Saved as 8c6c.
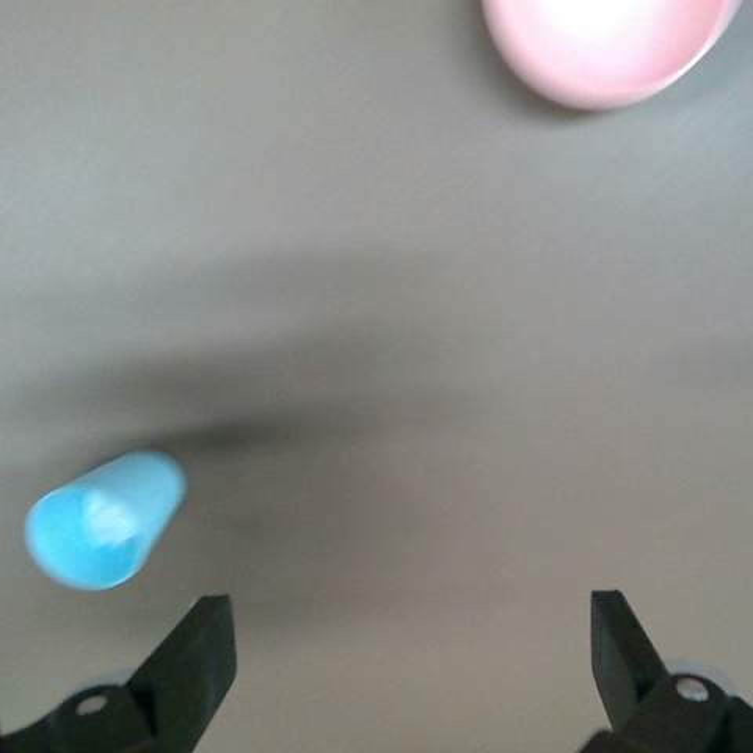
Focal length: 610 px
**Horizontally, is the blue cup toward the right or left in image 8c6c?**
left

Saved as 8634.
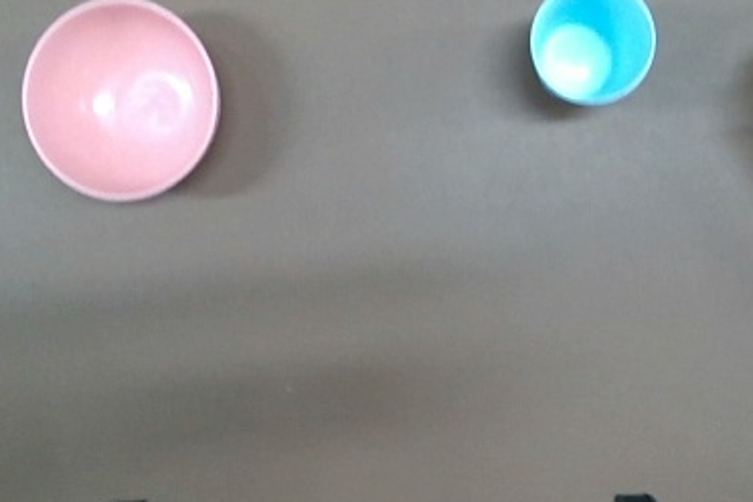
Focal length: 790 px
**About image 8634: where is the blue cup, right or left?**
right

